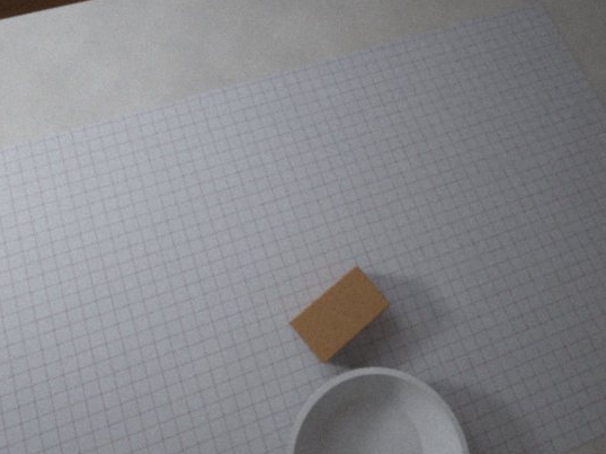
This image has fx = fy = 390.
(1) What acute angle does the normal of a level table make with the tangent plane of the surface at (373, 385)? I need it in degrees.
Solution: 46
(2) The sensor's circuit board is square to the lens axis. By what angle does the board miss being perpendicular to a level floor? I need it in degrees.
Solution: 74
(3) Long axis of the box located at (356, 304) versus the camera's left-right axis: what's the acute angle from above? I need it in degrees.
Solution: 40
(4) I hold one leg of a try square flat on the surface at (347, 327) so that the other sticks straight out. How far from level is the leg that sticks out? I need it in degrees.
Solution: 90
